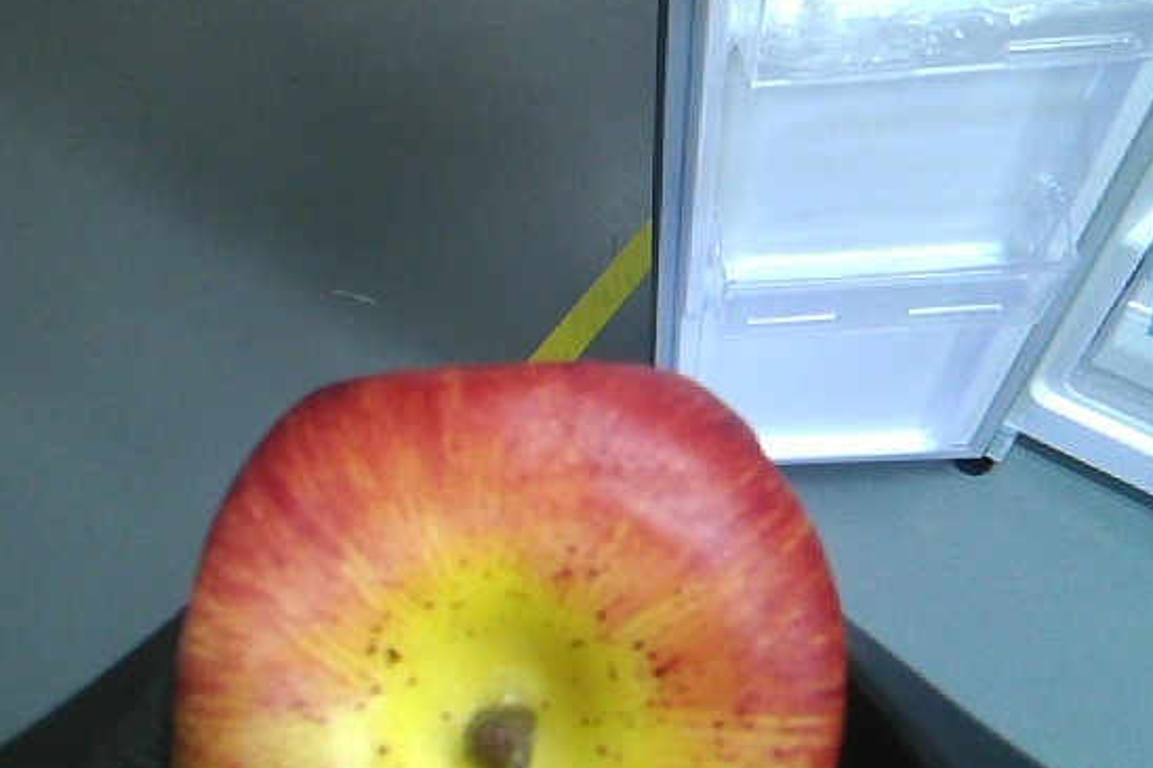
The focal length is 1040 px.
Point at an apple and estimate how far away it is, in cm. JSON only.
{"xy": [510, 691], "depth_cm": 9.8}
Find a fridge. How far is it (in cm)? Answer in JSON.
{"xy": [926, 154], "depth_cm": 81.2}
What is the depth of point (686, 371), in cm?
104.6
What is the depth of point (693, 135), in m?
0.77
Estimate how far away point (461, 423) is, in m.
0.11
